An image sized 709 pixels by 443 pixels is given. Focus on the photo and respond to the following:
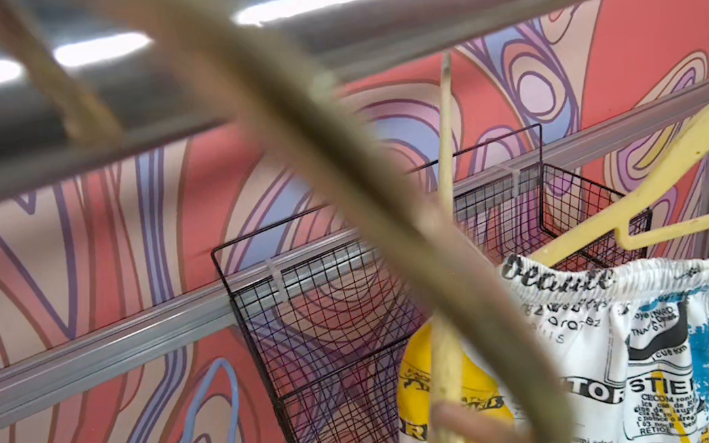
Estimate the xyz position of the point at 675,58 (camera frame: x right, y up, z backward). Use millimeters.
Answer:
(458, 219, -595)

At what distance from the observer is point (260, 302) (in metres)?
0.431

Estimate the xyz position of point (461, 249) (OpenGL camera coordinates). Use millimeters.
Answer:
(16, -4, -66)

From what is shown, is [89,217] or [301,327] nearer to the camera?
[89,217]

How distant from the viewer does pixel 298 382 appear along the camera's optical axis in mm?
524

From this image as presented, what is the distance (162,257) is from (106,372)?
9.8 cm

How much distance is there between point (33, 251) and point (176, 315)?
0.357 feet

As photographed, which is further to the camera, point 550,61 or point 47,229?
point 550,61

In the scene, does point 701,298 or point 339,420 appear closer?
point 701,298

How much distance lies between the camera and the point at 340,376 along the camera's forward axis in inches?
21.39

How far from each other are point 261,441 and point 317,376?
0.092 metres

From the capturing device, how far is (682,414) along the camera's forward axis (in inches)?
8.95

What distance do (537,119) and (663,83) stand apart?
0.233 meters

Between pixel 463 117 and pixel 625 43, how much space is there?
26.1cm

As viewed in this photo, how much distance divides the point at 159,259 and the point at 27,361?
118mm

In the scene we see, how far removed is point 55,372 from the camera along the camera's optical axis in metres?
0.408

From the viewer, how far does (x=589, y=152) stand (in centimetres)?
56.6

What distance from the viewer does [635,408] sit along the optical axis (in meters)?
0.227

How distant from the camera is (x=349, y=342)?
0.535 meters

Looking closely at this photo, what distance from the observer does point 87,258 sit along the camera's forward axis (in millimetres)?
416

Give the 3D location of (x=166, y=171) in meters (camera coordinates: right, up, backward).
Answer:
(-0.152, 0.037, -0.421)

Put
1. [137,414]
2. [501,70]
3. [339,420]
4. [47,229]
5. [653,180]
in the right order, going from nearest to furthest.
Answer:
1. [653,180]
2. [47,229]
3. [137,414]
4. [501,70]
5. [339,420]

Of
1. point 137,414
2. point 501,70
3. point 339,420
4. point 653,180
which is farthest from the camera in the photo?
point 339,420
